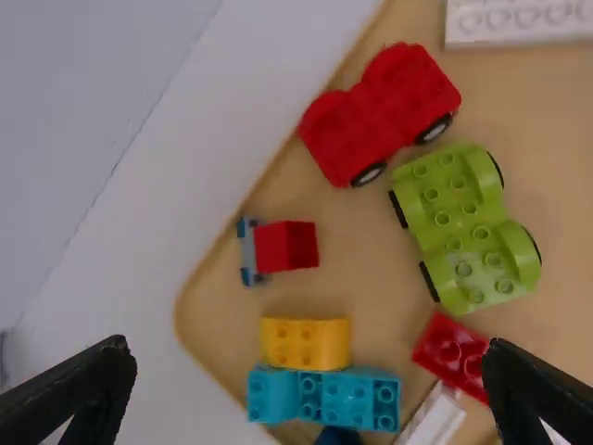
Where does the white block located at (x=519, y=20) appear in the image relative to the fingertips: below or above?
Above.
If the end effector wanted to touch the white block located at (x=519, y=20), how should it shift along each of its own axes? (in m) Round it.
0.13 meters to the right / 0.09 meters up / 0.18 meters forward.
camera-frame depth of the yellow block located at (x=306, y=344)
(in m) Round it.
0.24 meters.
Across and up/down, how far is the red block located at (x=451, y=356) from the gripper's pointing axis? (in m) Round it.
0.09 meters to the right / 0.09 meters down.
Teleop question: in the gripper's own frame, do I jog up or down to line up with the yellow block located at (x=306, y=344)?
Down.
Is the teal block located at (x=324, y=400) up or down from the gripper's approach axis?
Down.
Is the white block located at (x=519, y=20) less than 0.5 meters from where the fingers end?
Yes.
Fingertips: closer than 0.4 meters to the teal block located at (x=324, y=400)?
Yes.
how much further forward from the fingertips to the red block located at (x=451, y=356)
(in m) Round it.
0.08 meters.
